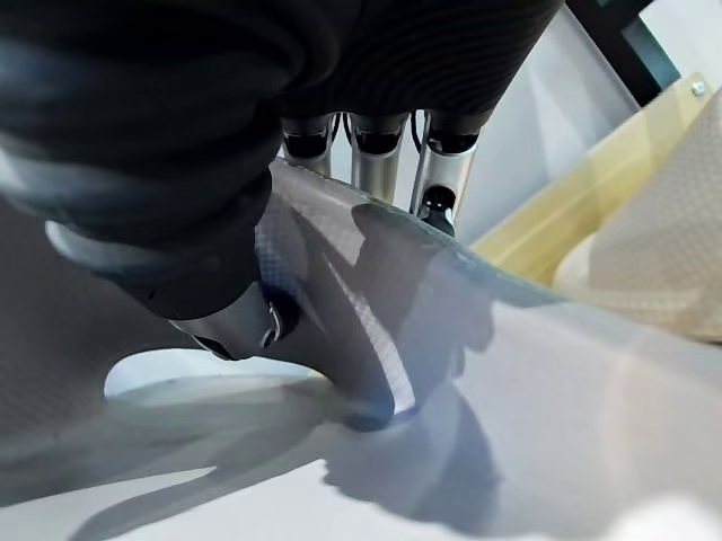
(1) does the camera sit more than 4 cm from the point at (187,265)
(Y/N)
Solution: Y
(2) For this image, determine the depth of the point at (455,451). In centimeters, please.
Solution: About 9.3 cm from the camera.
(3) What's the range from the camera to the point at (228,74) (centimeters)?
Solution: I'd estimate 4.5 cm.
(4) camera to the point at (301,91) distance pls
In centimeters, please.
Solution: It's roughly 7.3 cm from the lens.
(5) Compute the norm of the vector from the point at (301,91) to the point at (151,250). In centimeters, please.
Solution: Looks like 4.4 cm.
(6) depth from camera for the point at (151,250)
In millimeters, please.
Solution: I'd estimate 58 mm.
